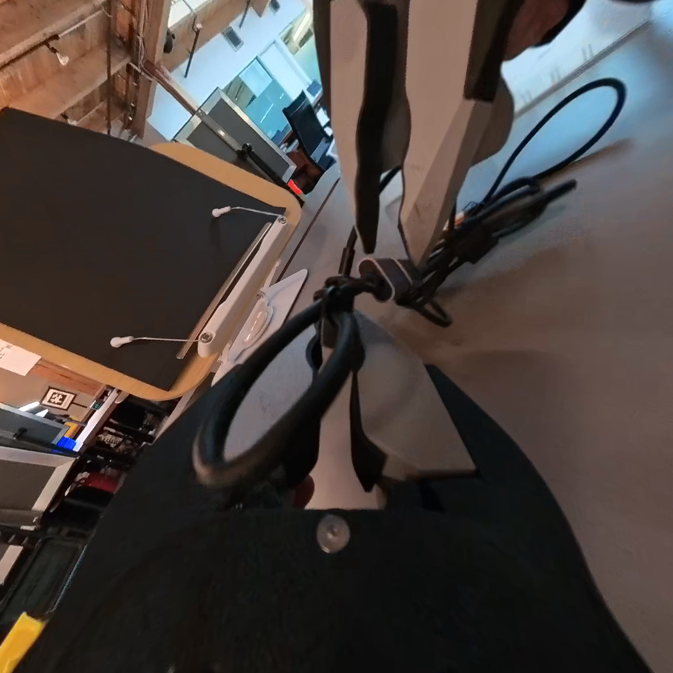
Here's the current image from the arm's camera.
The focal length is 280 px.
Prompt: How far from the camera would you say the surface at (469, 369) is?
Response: 172mm

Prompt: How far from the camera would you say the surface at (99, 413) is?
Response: 2053mm

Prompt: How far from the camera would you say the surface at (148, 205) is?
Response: 365mm

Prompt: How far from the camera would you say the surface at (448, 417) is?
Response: 76mm

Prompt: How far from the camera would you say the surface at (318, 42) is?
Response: 127mm

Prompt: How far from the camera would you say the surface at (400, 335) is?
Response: 232mm

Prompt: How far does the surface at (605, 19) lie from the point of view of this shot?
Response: 256mm

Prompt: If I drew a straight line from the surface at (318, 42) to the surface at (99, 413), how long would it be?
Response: 2668mm

